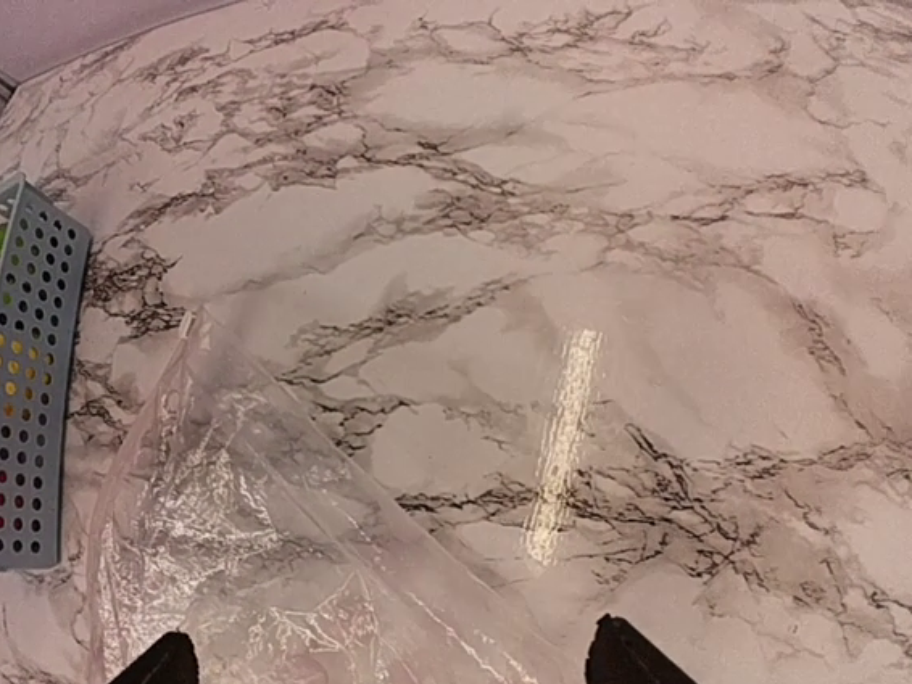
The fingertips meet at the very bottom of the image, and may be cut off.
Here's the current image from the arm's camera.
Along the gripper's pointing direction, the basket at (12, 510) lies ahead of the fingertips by 17.2 cm.
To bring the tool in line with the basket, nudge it left.
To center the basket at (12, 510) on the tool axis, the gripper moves 24.1 cm left and 11.9 cm down.
